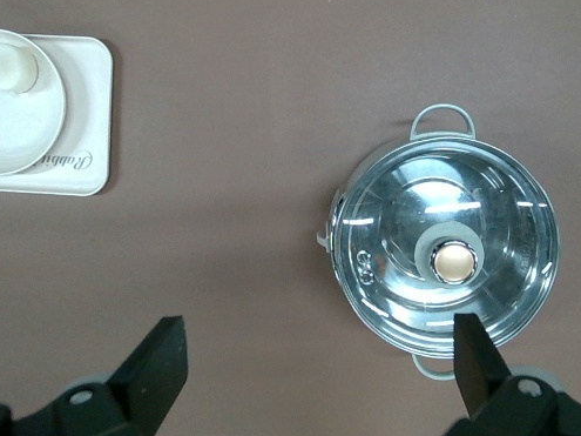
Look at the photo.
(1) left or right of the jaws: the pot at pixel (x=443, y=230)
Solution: Right.
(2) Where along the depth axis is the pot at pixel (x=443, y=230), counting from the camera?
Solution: About 46 cm from the camera.
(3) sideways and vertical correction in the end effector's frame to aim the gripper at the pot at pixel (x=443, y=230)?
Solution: Shift 11 cm right and 5 cm down.
